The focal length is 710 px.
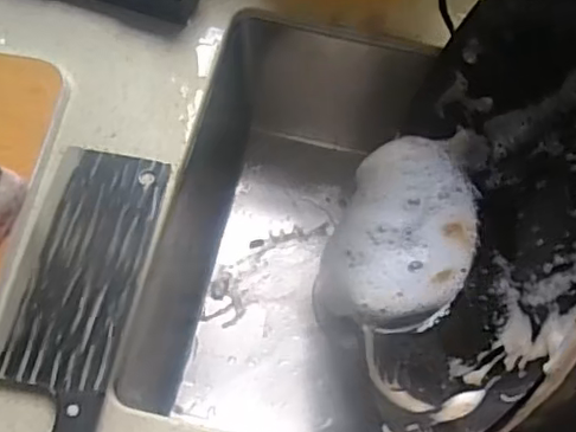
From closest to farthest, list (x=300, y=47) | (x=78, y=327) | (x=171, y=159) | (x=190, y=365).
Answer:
(x=78, y=327) < (x=171, y=159) < (x=190, y=365) < (x=300, y=47)

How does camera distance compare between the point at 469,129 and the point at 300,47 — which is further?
the point at 300,47

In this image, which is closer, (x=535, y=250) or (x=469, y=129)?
(x=535, y=250)

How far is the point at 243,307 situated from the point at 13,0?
37.7cm

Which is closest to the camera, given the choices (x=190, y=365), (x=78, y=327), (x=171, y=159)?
(x=78, y=327)

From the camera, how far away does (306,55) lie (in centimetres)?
83.1

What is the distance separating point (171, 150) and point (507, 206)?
11.32 inches

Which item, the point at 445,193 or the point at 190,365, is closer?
the point at 445,193

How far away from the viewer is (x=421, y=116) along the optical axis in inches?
25.53

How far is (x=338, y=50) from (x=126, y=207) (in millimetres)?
363

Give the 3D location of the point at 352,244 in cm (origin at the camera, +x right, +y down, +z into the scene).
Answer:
(5.8, 2.4, 64.0)

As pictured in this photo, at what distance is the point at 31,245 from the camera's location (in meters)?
0.547

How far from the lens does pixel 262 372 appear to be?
0.742m

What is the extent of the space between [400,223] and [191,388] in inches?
10.63

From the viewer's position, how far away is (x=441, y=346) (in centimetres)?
57.5

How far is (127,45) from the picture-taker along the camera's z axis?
2.034 feet

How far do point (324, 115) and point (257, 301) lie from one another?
0.764 ft

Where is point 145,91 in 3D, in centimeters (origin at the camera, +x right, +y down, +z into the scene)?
(-12.2, -10.7, 60.5)

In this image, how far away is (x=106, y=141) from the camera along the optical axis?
58.6cm

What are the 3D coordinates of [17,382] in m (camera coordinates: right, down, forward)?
(-0.185, 0.112, 0.512)

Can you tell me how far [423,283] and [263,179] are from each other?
272 mm

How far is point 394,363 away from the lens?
0.570 metres

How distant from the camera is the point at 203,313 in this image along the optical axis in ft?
2.482
